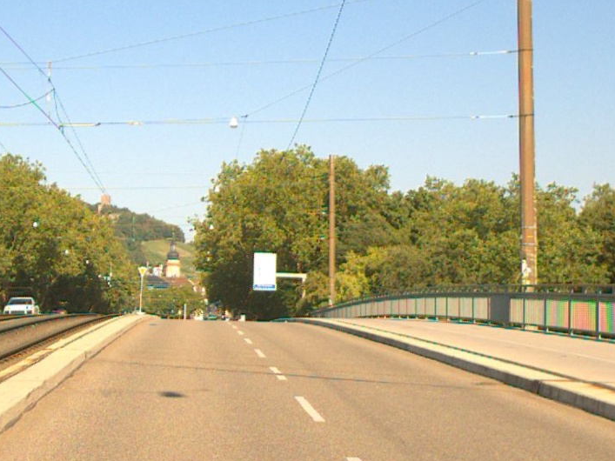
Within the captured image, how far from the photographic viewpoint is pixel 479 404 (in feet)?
55.4

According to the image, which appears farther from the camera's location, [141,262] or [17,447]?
[141,262]

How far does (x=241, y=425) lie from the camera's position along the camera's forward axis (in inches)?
550

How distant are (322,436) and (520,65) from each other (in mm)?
29323

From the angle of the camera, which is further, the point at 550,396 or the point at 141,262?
the point at 141,262

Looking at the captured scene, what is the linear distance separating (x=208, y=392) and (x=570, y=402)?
14.7 feet

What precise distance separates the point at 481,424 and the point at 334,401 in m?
2.71

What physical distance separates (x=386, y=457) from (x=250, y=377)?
841cm

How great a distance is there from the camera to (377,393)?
1812cm

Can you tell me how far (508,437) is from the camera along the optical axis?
43.7 ft

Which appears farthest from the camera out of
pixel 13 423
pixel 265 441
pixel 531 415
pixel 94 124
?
pixel 94 124

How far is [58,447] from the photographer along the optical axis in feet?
39.5

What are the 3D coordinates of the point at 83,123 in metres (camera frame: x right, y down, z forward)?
(-6.44, -2.95, 40.28)

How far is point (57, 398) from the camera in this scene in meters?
16.5

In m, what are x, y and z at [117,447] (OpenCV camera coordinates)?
(-1.63, 1.79, 11.99)

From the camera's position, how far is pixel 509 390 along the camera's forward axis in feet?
62.2

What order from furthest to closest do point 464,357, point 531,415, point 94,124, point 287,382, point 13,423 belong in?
1. point 94,124
2. point 464,357
3. point 287,382
4. point 531,415
5. point 13,423

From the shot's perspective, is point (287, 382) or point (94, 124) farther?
point (94, 124)

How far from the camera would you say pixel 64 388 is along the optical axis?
1799 centimetres

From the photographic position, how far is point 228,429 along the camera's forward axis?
13.8 meters

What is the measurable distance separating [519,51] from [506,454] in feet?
98.7

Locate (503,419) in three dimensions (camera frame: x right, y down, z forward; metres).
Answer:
(2.08, 1.92, 15.10)

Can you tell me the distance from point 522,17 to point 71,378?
2482 cm
